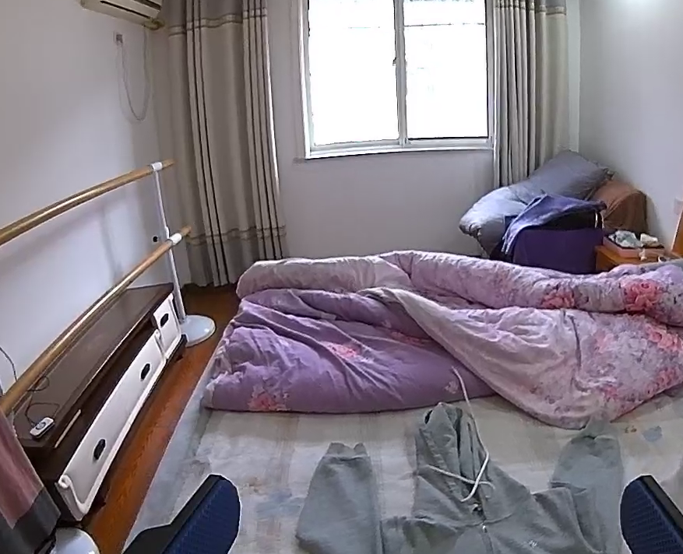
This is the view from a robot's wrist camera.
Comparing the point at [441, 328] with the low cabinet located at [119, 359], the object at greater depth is the low cabinet located at [119, 359].
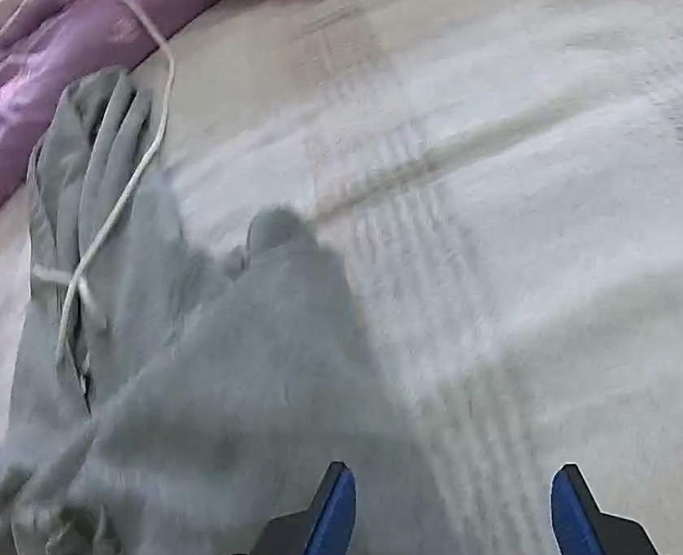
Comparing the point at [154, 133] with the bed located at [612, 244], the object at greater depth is the point at [154, 133].
